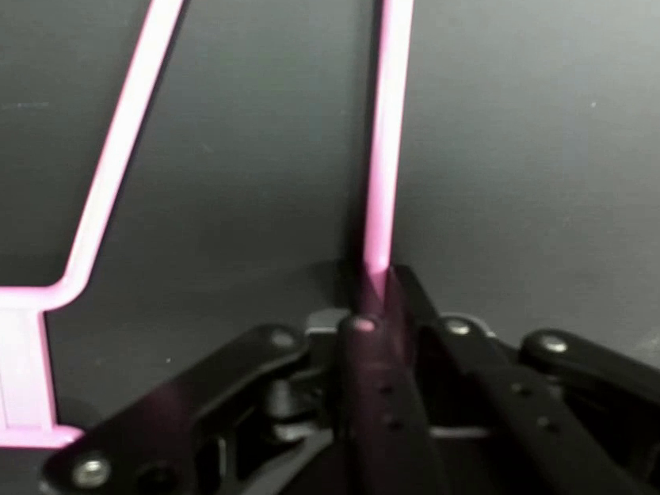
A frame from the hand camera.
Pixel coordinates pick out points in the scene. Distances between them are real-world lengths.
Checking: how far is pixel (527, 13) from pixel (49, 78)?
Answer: about 12.9 centimetres
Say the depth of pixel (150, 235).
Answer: about 16.9 centimetres
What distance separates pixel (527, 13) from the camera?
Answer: about 15.6 centimetres
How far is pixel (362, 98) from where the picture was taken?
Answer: about 16.0 centimetres
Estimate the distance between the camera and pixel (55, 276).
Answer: about 17.1 centimetres
